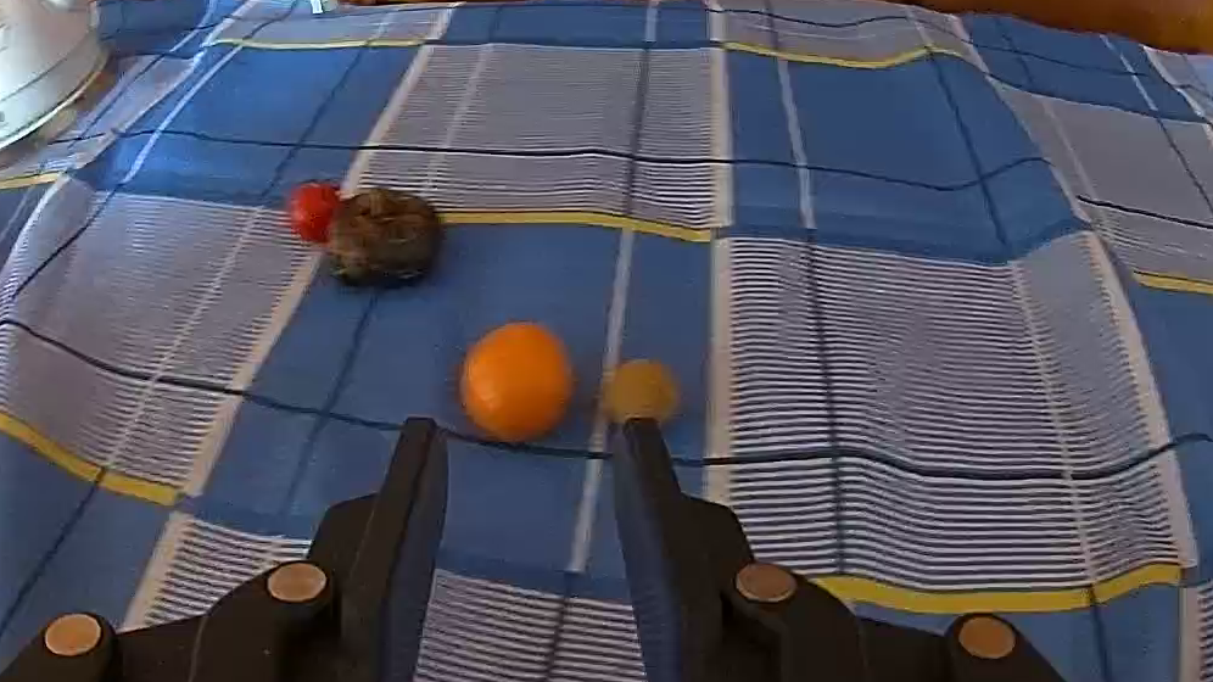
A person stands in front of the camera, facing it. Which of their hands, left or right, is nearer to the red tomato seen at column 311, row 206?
right
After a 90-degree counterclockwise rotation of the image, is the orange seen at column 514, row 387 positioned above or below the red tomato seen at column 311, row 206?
above
